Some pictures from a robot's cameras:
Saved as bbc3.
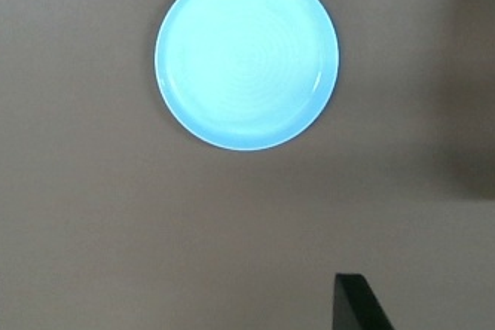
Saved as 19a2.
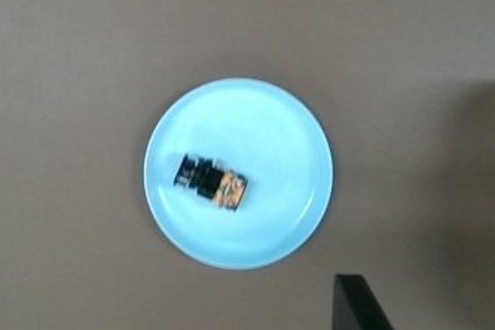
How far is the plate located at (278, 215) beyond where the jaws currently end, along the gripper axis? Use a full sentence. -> Along the gripper's pointing direction, the plate located at (278, 215) lies ahead of the fingertips by 41 cm.
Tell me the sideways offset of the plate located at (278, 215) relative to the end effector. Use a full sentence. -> The arm's lateral step to align the jaws with the plate located at (278, 215) is 9 cm right.
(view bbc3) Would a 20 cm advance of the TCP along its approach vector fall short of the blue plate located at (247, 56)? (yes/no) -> yes
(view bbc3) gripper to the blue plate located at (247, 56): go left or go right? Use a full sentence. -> Horizontally, the blue plate located at (247, 56) is offset from the gripper to the right.
